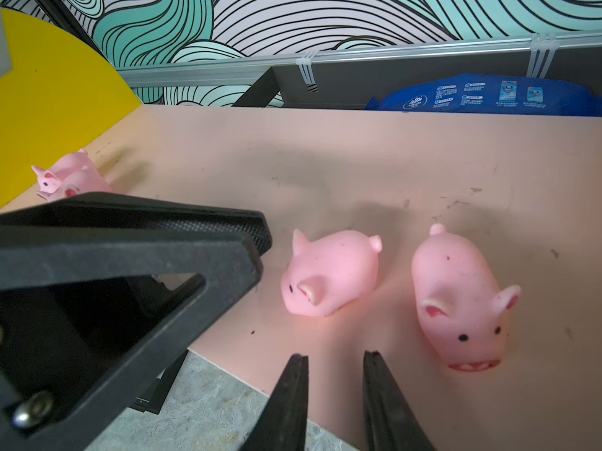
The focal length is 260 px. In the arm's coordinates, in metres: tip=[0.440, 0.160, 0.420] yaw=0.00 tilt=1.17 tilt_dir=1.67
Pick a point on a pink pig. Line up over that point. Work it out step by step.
Pink pig: at (462, 303)
Where the gripper would land: (337, 372)
Gap right in the image ≈ 0.048 m
Gap up in the image ≈ 0.014 m
Image right, in the arm's axes = (cos(yaw), sin(yaw)) = (cos(0.00), sin(0.00)) = (1.000, 0.000)
Image up, in the arm's axes = (-sin(yaw), cos(yaw)) = (0.000, 1.000)
Move = gap right · image right + gap up · image up = 0.048 · (1.000, 0.000) + 0.014 · (0.000, 1.000) = (0.048, 0.014) m
Goal = tip + move = (0.440, 0.160) + (0.048, 0.014) = (0.488, 0.174) m
Distance to move = √(0.048² + 0.014²) = 0.050 m
Lined up before the move (within 0.02 m)? 0.050 ≥ 0.02, so no
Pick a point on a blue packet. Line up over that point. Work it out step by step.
Blue packet: at (467, 93)
Where the gripper would land: (337, 372)
Gap right in the image ≈ 0.129 m
Gap up in the image ≈ 0.239 m
Image right, in the arm's axes = (cos(yaw), sin(yaw)) = (cos(0.00), sin(0.00)) = (1.000, 0.000)
Image up, in the arm's axes = (-sin(yaw), cos(yaw)) = (0.000, 1.000)
Move = gap right · image right + gap up · image up = 0.129 · (1.000, 0.000) + 0.239 · (0.000, 1.000) = (0.129, 0.239) m
Goal = tip + move = (0.440, 0.160) + (0.129, 0.239) = (0.569, 0.399) m
Distance to move = √(0.129² + 0.239²) = 0.272 m
Lined up before the move (within 0.02 m)? 0.272 ≥ 0.02, so no
